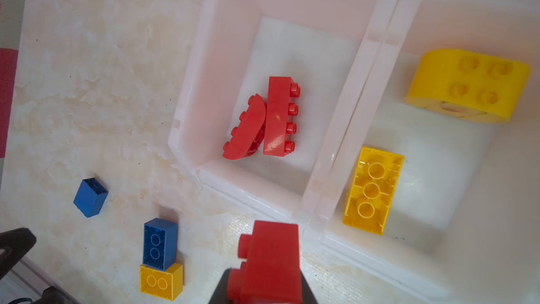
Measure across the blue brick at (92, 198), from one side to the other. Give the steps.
Real span ≈ 3.7 cm
Edge pixels: (77, 191), (102, 203)
Apparent span = √((102 − 77)² + (203 − 191)²) = 28 px
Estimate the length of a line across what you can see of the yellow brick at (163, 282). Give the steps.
Real span ≈ 5.2 cm
Edge pixels: (140, 282), (182, 282)
Apparent span = 182 − 140 = 42 px
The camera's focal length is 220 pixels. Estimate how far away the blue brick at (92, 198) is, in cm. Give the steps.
Distance = focal length × real span / apparent span = 220 × 3.7 / 28 = 29.1 cm
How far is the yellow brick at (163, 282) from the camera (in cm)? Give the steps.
Distance = focal length × real span / apparent span = 220 × 5.2 / 42 = 27.2 cm
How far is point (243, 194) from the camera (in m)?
0.19
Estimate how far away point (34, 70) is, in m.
0.32
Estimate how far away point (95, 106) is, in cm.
29.5
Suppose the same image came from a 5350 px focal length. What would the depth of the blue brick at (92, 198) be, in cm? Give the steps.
Distance = focal length × real span / apparent span = 5350 × 3.7 / 28 = 707.0 cm
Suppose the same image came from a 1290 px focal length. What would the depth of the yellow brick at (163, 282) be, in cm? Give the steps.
Distance = focal length × real span / apparent span = 1290 × 5.2 / 42 = 159.7 cm
